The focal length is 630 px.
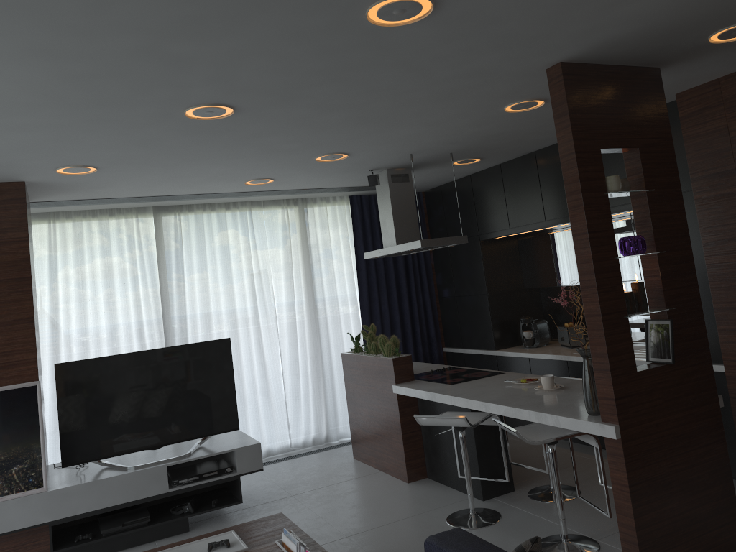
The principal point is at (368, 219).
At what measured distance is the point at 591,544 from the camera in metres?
3.47

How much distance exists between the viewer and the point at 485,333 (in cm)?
645

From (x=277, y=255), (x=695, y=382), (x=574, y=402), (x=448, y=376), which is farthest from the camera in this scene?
(x=277, y=255)

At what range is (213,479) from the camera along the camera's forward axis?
454cm

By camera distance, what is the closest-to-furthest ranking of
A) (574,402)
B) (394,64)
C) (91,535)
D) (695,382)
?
1. (394,64)
2. (695,382)
3. (574,402)
4. (91,535)

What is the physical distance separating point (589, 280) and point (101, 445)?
137 inches

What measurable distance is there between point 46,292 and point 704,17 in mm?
5446

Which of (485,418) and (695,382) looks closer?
(695,382)

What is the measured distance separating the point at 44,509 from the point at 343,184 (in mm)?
3536

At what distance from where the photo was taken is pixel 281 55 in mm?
2653

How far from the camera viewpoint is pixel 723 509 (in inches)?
127

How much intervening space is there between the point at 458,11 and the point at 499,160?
358 cm

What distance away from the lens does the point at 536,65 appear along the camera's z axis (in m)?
3.21

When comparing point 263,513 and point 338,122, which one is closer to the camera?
point 338,122

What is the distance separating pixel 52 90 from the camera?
2.72 meters

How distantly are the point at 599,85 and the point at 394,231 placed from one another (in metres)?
2.57

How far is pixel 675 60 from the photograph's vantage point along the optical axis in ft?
11.2

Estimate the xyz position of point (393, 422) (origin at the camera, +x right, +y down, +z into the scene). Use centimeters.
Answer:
(20, 163, 509)

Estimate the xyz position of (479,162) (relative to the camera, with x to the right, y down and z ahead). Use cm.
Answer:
(103, -53, 584)

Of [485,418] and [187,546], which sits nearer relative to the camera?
[187,546]

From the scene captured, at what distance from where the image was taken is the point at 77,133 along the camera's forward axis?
3389 mm

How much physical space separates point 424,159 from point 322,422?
2.96 m

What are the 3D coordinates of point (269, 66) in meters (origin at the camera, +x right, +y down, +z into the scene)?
(-0.43, -0.66, 2.76)
